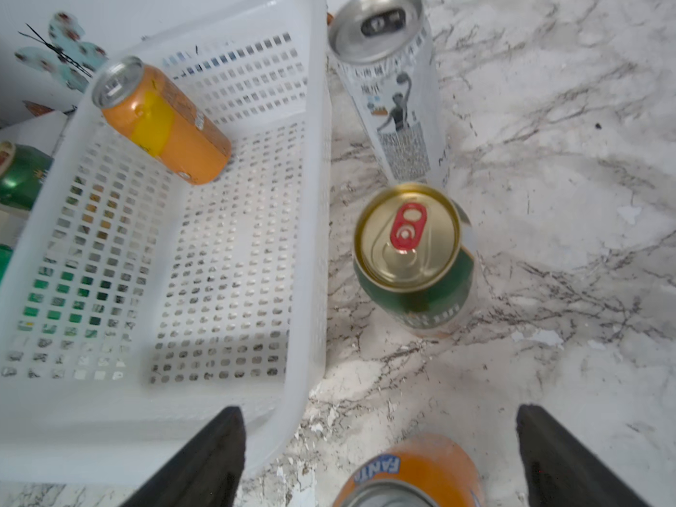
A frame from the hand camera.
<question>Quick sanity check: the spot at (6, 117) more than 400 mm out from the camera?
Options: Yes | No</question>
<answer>Yes</answer>
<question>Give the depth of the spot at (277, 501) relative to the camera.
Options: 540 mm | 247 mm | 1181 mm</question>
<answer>247 mm</answer>
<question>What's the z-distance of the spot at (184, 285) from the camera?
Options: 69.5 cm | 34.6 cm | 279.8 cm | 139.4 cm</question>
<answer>34.6 cm</answer>
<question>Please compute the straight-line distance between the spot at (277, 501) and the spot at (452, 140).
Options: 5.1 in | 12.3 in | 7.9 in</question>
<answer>12.3 in</answer>
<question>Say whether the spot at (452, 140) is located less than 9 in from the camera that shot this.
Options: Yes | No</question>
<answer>No</answer>
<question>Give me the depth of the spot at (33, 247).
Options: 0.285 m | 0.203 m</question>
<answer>0.285 m</answer>
